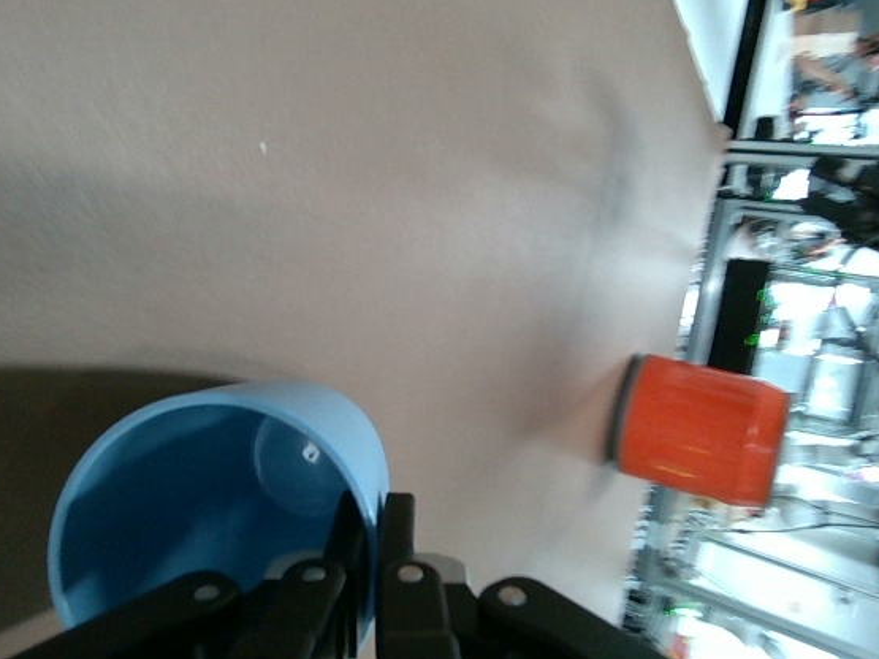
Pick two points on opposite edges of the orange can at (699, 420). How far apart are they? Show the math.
Actual span ≈ 16.9 cm
Edge pixels: (682, 490), (712, 370)
Span in pixels = √((712 − 682)² + (490 − 370)²) = 124 px
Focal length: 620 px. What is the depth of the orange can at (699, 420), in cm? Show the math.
Distance = focal length × actual span ÷ span in pixels = 620 × 16.9 ÷ 124 = 84.5 cm
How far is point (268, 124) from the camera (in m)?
0.223
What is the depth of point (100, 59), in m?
0.167
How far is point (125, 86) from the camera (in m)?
0.174
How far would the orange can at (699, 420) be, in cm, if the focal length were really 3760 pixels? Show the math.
Distance = focal length × actual span ÷ span in pixels = 3760 × 16.9 ÷ 124 = 512.5 cm
